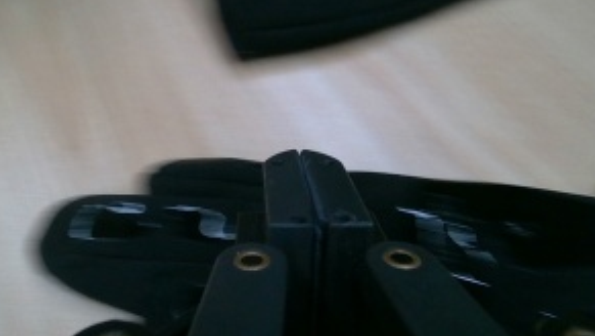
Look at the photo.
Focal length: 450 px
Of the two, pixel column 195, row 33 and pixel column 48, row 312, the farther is pixel column 195, row 33.
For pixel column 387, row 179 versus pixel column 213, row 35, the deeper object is pixel column 213, row 35.
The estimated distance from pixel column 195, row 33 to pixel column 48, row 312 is 10.9 cm.
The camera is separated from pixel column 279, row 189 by 8.8 cm.
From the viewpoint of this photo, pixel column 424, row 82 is 16.8 cm away.
